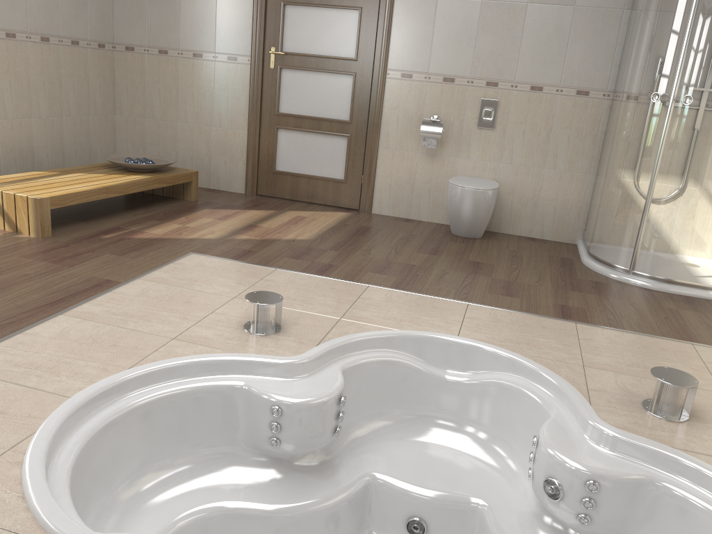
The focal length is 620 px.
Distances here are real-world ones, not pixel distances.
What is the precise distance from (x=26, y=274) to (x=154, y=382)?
3.85 feet

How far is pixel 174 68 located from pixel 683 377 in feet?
14.0

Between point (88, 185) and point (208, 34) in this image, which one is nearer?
point (88, 185)

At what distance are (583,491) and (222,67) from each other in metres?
4.08

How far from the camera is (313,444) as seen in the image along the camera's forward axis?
2126mm

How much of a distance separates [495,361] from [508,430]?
27 centimetres

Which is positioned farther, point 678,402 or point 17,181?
point 17,181

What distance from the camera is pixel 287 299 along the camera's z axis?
9.20 feet

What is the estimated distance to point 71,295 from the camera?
2.61m

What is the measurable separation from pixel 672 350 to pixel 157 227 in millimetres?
2873

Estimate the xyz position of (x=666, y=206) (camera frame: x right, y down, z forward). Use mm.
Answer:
(1726, -338, 3427)

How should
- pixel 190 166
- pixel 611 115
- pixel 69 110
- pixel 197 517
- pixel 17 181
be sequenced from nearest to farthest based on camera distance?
pixel 197 517
pixel 17 181
pixel 611 115
pixel 69 110
pixel 190 166

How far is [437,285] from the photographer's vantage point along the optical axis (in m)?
3.21

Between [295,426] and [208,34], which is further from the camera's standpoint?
[208,34]

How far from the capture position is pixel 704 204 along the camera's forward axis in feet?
11.0

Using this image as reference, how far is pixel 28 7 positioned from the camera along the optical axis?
13.5 feet

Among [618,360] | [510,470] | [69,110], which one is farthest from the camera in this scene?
[69,110]

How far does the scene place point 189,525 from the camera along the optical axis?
198cm

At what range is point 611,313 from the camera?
3042 mm

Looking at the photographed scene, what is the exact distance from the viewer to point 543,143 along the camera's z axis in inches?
170

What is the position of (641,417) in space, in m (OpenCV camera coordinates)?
(0.95, 0.50, 2.06)

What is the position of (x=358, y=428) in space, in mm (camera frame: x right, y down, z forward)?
(10, 643, 2454)

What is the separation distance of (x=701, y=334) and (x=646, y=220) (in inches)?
33.3
